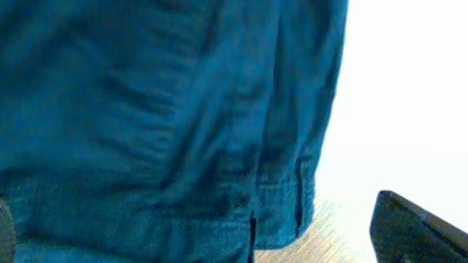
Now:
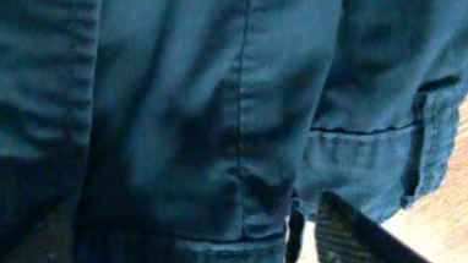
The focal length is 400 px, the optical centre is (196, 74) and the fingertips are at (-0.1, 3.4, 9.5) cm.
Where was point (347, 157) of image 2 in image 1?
[269, 199]
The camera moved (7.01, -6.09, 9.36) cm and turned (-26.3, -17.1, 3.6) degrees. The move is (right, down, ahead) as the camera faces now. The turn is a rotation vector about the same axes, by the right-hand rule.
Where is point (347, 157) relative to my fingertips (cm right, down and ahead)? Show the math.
In image 1: (269, 199)
Lens distortion: small
Corrected for the turn = (269, 199) rotated by (26.3, 17.1, -3.6) degrees = (403, 4)
Disparity in y = 4 - 157 = -153 px
Pixels from centre = 4 - 74 = -70 px
Depth = (focal length * move down - pixels from centre * move ahead) / disparity = (400 * (-6.09) - (-70) * 9.36) / (-153) = (-2436 - (-655.2)) / (-153) = -1780.8 / (-153) = 11.6 cm
Right of the camera = (x - centre x) * depth / focal length = (347 - 196) * 11.6 / 400 = 4.4 cm
Down from the camera = (y - centre y) * depth / focal length = (157 - 74) * 11.6 / 400 = 2.4 cm
From the fingertips = (right, down, depth) - fingertips = (4.4, 2.4, 11.6) - (-0.1, 3.4, 9.5) = (4.5, -1.0, 2.1) cm
Between the fingers? no
